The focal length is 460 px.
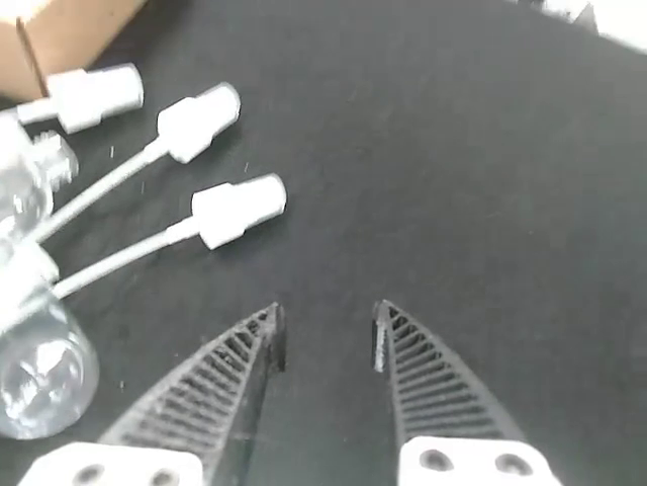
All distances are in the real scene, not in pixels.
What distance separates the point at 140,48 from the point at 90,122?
0.06m

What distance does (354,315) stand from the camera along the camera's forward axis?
21.8 centimetres

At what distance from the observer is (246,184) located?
0.737 ft

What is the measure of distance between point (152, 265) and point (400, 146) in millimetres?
153

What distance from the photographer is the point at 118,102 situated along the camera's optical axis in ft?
0.75

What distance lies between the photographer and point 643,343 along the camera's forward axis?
0.24 m

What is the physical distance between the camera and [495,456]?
0.254ft

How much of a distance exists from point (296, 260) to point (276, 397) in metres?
0.06

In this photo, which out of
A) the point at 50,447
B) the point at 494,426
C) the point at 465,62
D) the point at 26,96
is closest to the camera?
the point at 494,426

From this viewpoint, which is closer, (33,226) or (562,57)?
(33,226)

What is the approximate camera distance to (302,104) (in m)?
0.27

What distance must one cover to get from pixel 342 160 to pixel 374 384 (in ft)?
0.40

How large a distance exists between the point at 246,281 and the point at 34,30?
15.1 cm

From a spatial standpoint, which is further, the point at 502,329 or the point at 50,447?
the point at 502,329

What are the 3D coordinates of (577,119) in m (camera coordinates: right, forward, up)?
(0.176, 0.312, 0.081)

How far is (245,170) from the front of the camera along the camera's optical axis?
24.1cm

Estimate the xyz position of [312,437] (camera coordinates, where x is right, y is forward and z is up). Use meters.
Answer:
(-0.002, 0.191, -0.082)

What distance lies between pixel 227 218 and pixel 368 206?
78 millimetres

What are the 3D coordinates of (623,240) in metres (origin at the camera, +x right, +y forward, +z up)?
(0.180, 0.272, -0.001)

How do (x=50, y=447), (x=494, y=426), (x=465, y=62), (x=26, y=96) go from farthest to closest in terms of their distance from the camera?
1. (x=465, y=62)
2. (x=26, y=96)
3. (x=50, y=447)
4. (x=494, y=426)

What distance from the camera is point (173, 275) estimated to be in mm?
209

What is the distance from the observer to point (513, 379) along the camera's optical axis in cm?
22.0

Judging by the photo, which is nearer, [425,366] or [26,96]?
[425,366]
